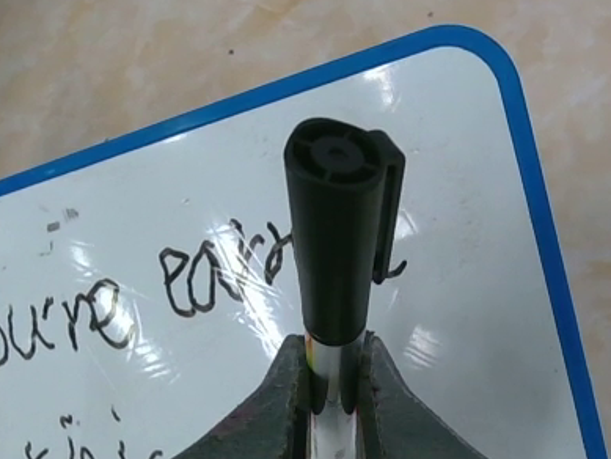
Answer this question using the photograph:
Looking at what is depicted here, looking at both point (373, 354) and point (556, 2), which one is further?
point (556, 2)

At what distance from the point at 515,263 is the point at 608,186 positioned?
0.139 meters

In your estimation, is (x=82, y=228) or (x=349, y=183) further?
(x=82, y=228)

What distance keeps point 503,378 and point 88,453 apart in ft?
0.551

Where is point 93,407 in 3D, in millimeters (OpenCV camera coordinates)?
(-82, 70, 243)

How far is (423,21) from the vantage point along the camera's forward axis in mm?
369

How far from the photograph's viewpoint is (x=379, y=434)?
0.090 meters

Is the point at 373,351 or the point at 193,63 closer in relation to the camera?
the point at 373,351

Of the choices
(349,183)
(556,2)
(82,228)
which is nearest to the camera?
(349,183)

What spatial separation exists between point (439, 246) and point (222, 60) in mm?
294

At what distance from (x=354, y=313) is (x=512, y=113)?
0.100 metres

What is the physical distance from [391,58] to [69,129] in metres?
0.358

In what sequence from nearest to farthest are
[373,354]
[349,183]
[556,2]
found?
[349,183]
[373,354]
[556,2]

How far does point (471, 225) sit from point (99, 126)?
353 mm

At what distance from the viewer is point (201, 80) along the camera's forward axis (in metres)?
0.432

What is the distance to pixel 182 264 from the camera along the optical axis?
0.704ft

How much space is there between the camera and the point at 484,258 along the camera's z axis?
17.5 cm

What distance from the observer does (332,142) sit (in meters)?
0.072

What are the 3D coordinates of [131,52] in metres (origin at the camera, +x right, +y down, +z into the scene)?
(-0.129, -0.132, 0.479)

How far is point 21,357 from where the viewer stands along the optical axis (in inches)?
9.91

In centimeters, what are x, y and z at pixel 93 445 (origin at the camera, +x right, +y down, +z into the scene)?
(-8.4, 8.6, 24.7)

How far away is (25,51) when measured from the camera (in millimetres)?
542

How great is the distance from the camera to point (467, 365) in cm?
18.3
